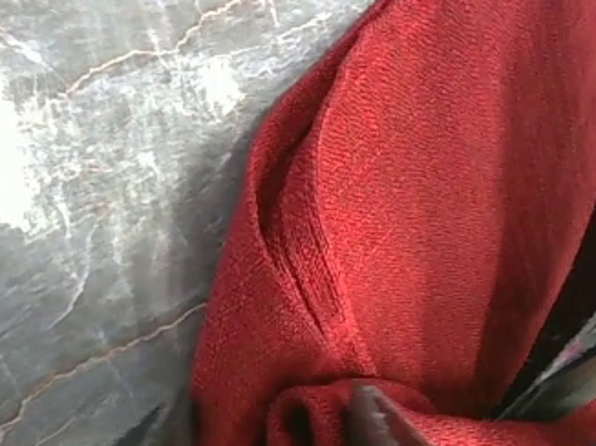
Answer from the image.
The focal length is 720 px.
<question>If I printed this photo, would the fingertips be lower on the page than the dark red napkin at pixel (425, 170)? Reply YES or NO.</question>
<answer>YES.</answer>
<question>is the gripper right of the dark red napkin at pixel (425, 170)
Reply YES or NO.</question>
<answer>NO</answer>
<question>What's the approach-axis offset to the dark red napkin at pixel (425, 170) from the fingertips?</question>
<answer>0.059 m from the fingertips.</answer>
